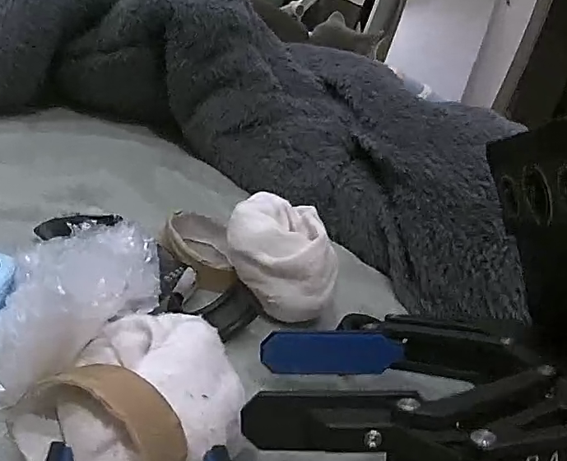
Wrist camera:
Which one is less deep in the scene, point 109,44 or point 478,360?
Options: point 478,360 | point 109,44
-> point 478,360
Which is at a greater distance from the camera, point 459,150 or point 171,81?
Options: point 459,150 | point 171,81
-> point 171,81
Tell me how far into the scene point 58,121 sits, measured from the camera.
Options: 798 mm | 390 mm
-> 390 mm
What is the depth value of point 456,40?
Options: 4872 mm | 2318 mm
-> 2318 mm
What's the depth of point 420,278 in this frame?
Options: 566 mm | 333 mm | 195 mm | 115 mm
-> 333 mm
